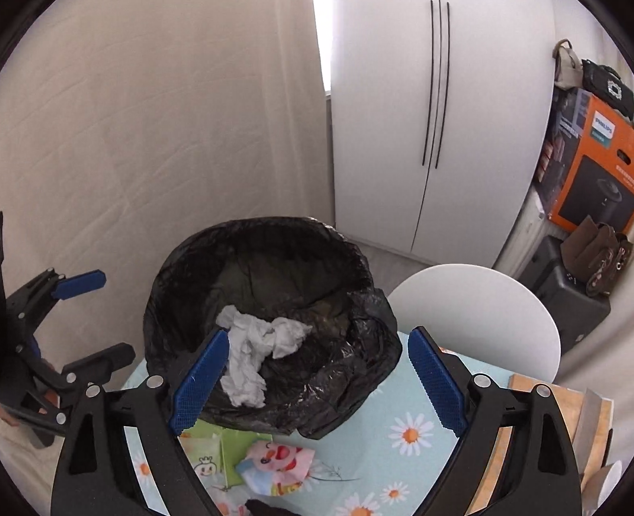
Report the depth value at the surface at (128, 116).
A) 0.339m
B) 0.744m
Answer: A
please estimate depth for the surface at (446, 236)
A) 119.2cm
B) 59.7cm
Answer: A
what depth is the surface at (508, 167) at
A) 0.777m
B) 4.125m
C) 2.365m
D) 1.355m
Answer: A
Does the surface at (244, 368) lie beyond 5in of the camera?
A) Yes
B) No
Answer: A
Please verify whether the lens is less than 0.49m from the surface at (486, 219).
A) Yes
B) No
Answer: B
